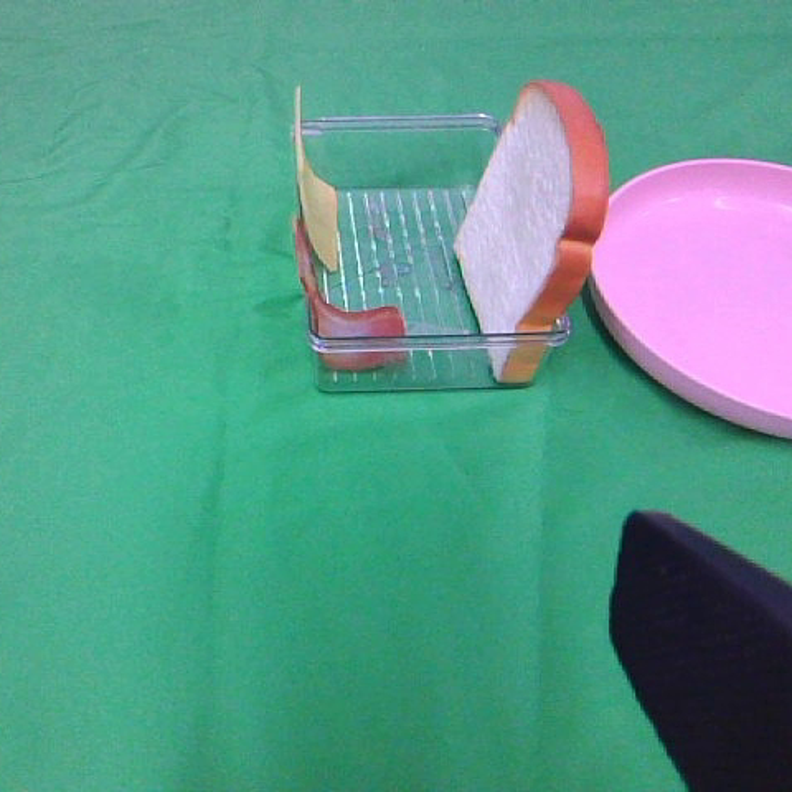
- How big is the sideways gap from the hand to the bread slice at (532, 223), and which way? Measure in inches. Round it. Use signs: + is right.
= 5
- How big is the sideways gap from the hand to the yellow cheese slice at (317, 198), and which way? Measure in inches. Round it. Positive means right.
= 1
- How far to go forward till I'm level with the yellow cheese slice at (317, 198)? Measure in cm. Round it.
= 41
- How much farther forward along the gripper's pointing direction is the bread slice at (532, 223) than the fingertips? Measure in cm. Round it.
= 30
